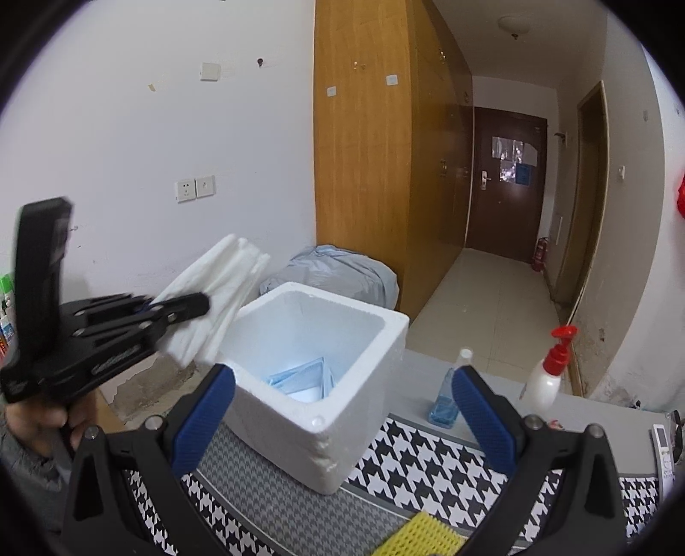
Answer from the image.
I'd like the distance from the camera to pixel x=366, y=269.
approx. 134.6 cm
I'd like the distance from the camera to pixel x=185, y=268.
approx. 94.4 cm
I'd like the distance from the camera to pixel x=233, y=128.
approx. 91.8 cm
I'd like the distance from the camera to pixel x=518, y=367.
approx. 136.7 cm
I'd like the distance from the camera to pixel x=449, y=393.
approx. 29.5 cm
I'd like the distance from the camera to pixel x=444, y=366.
approx. 42.5 cm
